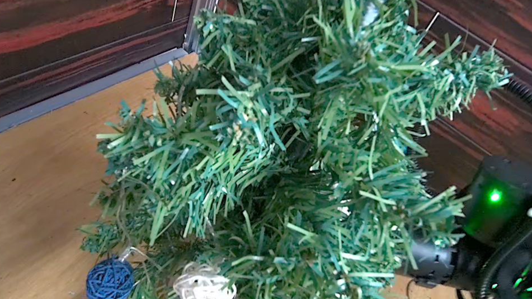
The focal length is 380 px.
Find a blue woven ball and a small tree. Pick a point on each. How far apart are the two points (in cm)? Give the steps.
Blue woven ball: at (108, 285), depth ≈ 24.4 cm
Small tree: at (265, 173), depth ≈ 18.9 cm
Gap in the image plane ≈ 12.2 cm
Depth gap = 24.4 − 18.9 = 5.5 cm
Total distance = √(gap in the image plane² + depth gap²) = √(12.2² + 5.5²) = 13.4 cm
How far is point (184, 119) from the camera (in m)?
0.174
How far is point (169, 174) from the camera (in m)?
0.173
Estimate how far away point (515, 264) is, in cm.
29.2
